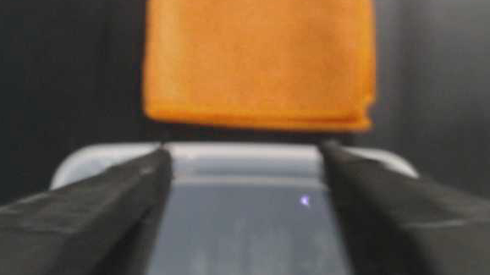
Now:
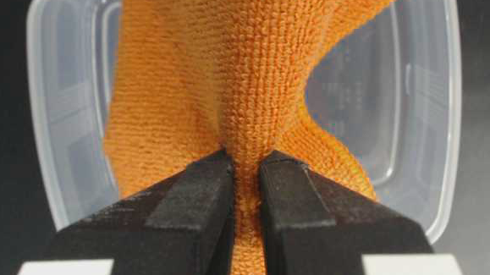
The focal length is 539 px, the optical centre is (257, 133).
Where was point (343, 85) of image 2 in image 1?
[325, 266]
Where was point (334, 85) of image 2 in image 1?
[318, 264]
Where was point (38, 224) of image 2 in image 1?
out of view
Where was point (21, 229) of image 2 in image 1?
out of view
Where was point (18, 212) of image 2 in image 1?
out of view
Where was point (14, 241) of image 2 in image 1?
out of view
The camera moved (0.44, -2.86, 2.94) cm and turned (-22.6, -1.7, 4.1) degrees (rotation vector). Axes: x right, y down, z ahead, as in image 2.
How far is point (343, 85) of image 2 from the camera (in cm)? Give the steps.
Same point in image 1: (325, 266)
Lens distortion: small
Without the rotation = (325, 266) rotated by (22.6, 1.7, -4.1) degrees = (342, 45)
Parallax in y = 45 - 85 = -40 px
Pixels from centre = 45 - 133 = -88 px
Depth = (focal length · move down - pixels from centre · move ahead) / parallax = (539 · (-2.86) - (-88) · 2.94) / (-40) = (-1541.54 - (-258.72)) / (-40) = -1282.82 / (-40) = 32.1 cm
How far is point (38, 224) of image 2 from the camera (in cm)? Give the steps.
Same point in image 1: out of view, so can't triangulate
Depth ≈ 35.4 cm
